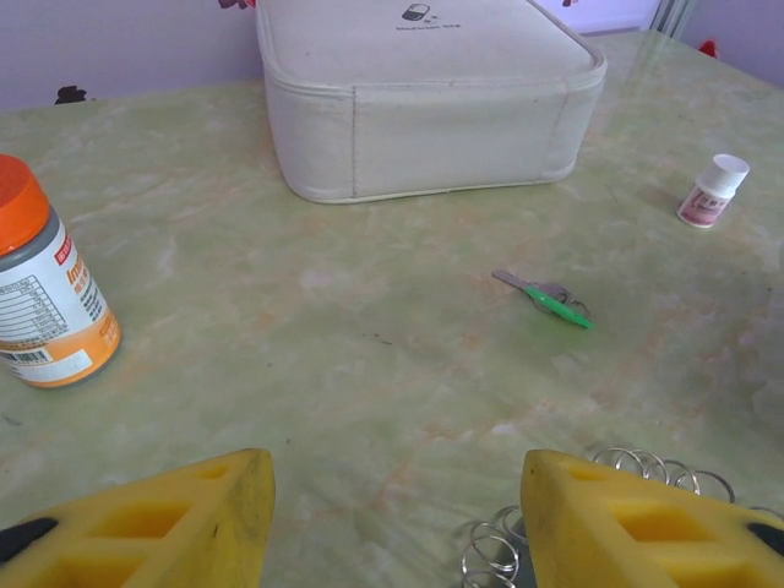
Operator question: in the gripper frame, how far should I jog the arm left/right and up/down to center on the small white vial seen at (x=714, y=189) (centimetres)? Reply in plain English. The sideways and vertical offset from the gripper's axis to the small white vial seen at (x=714, y=189) is 23.3 centimetres right and 3.2 centimetres down.
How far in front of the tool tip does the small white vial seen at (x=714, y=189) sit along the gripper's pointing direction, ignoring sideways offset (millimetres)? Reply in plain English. For the fingertips to be even with the small white vial seen at (x=714, y=189), the arm must advance 283 millimetres.
